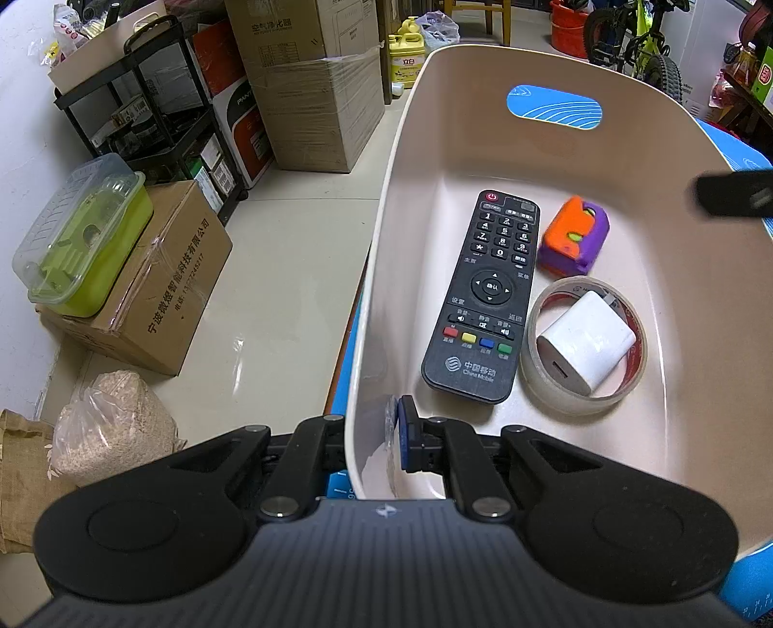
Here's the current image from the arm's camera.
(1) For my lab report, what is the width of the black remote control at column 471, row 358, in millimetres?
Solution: 48 mm.
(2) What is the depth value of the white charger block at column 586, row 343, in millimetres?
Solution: 182 mm.
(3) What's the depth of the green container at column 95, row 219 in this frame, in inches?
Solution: 21.2 in.
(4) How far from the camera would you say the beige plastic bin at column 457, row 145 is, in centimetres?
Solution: 26.6 cm.
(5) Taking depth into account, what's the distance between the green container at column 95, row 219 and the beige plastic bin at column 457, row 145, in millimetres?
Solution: 715 mm.
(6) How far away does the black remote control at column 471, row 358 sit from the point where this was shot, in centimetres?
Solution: 18.6 cm.
